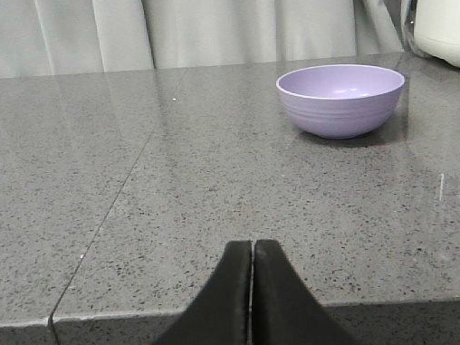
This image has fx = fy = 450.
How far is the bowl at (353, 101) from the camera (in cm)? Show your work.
Physical size ≈ 11.6 cm
Edge pixels: (282, 101), (397, 101)
Size in pixels = 397 - 282 = 115 px
Depth = focal length · physical size / size in pixels = 450 · 11.6 / 115 = 45.4 cm
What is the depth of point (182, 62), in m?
0.869
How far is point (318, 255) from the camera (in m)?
0.310
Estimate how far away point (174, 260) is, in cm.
31.7
